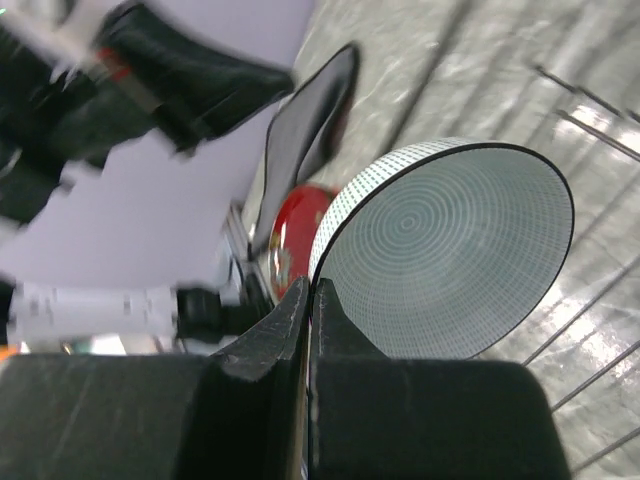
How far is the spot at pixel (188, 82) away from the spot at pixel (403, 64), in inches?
About 9.8 in
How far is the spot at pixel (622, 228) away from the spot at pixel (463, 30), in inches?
About 9.2 in
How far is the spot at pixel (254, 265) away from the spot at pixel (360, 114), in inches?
About 13.7 in
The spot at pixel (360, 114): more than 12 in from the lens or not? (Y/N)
Y
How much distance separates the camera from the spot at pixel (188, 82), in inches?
About 11.1 in
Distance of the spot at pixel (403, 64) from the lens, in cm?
About 43.2 cm
